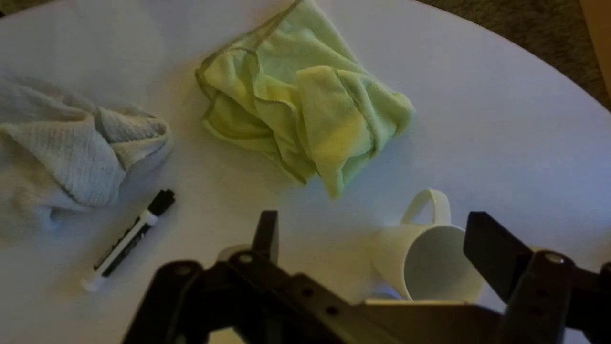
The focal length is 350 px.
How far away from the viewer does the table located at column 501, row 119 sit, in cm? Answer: roughly 44.4 centimetres
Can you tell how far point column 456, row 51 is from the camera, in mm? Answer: roughly 437 millimetres
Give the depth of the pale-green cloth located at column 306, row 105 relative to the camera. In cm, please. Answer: roughly 34.5 centimetres
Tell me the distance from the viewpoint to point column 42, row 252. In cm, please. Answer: roughly 34.7 centimetres
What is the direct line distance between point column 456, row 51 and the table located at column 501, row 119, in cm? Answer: roughly 10.3 centimetres
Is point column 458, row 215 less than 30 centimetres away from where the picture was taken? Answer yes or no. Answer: no
